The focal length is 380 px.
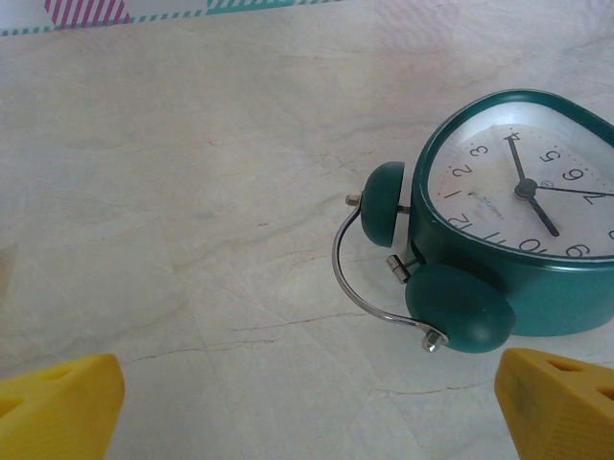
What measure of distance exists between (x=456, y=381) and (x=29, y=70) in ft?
1.299

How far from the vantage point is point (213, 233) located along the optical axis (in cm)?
19.6

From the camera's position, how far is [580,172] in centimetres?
12.8

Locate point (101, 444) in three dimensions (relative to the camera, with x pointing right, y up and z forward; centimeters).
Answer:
(-4.7, -4.9, 8.6)

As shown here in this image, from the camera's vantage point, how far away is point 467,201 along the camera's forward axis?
129 mm

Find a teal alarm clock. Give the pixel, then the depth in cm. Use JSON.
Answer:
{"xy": [509, 241], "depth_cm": 12.0}

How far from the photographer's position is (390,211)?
14.7cm

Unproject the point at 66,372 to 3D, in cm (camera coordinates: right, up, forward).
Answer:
(-5.1, -3.1, 8.1)

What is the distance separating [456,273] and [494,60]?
8.30 inches

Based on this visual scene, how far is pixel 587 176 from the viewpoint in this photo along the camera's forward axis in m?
0.126

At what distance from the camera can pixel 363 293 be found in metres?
0.168

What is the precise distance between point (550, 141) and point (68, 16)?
1.568 ft

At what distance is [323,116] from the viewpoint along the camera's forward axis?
24.4 centimetres

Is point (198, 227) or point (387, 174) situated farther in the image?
point (198, 227)

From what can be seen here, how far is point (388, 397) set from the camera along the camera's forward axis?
0.142 metres

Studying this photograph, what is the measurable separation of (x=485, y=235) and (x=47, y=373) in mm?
125

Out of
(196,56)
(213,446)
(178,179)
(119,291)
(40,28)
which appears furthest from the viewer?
(40,28)

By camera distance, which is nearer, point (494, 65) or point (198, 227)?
point (198, 227)
